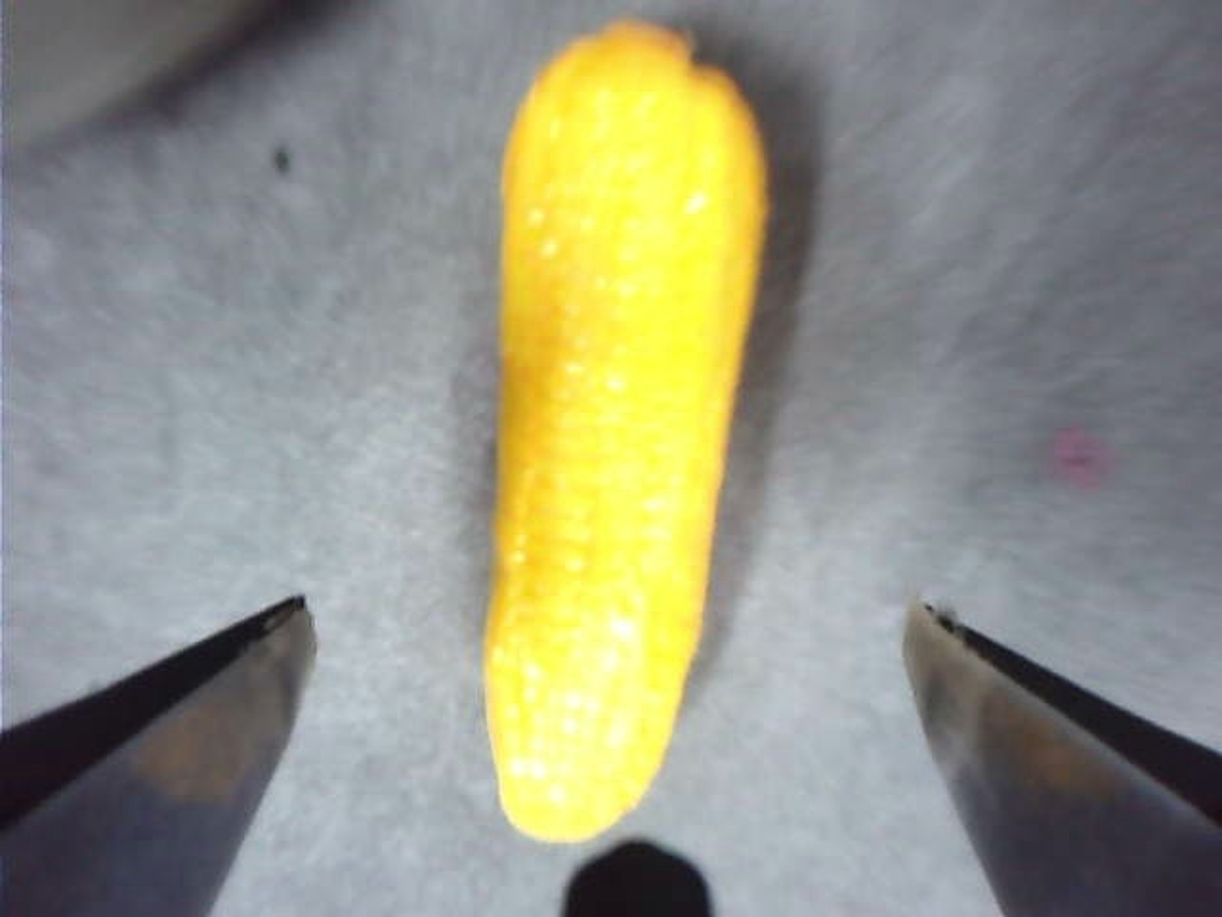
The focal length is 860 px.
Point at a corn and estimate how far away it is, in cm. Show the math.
Position in the image: (615, 430)
Endpoints: (500, 428), (727, 437)
Apparent size = √((727 - 500)² + (437 - 428)²) = 227 px
Real size ≈ 3.9 cm
Depth = focal length · real size / apparent size = 860 · 3.9 / 227 = 14.8 cm
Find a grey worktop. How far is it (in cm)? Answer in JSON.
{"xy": [995, 306], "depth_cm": 16.1}
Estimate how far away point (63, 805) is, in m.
0.077
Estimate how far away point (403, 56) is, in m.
0.166
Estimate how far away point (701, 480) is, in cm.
14.4
